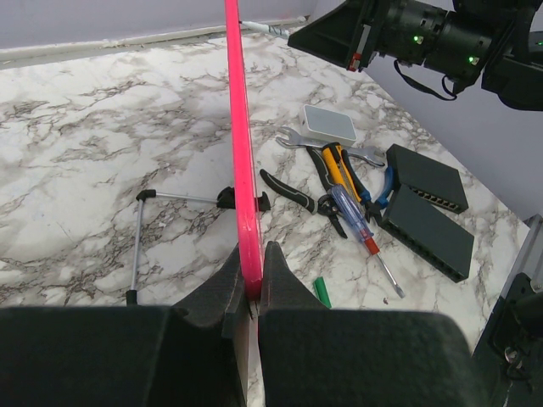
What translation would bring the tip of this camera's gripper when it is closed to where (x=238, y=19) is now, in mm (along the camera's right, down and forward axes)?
(-10, -107, 6)

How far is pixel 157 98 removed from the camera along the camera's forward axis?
1.687 feet

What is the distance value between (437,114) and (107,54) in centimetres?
69.5

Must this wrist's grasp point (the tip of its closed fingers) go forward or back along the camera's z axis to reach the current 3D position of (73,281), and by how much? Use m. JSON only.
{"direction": "forward", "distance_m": 0.188}

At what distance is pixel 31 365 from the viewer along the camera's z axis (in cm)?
3.1

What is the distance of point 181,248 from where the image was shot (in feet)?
1.308

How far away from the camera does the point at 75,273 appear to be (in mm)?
341

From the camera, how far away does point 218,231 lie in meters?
0.429

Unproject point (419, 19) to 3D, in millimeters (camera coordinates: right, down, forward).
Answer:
(146, -188, 330)

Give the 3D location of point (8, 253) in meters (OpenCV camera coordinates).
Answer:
(-0.266, 0.046, 0.329)

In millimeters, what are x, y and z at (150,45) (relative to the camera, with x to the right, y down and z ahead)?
(-219, -287, 583)

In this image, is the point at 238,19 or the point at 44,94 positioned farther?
the point at 44,94

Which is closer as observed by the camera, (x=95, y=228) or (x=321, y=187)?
(x=95, y=228)

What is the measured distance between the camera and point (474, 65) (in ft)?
1.086

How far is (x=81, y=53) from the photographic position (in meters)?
0.512

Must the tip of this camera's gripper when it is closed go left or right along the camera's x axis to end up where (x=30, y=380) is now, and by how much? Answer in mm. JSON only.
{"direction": "left", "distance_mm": 16}

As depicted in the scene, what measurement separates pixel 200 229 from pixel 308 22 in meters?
0.716

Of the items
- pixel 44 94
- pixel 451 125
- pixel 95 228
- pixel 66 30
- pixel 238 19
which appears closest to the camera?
pixel 238 19

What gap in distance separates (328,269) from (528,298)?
0.346m

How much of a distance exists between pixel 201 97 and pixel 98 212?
265 mm

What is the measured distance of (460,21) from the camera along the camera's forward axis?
1.046ft

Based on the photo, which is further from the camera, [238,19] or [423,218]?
[423,218]

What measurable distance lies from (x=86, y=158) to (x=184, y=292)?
21.3 cm

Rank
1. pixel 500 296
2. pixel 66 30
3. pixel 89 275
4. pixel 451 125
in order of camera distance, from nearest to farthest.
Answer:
pixel 89 275
pixel 66 30
pixel 500 296
pixel 451 125

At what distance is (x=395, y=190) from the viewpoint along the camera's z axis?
1.908ft

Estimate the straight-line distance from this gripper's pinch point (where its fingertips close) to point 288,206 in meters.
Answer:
0.347

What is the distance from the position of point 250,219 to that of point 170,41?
620 millimetres
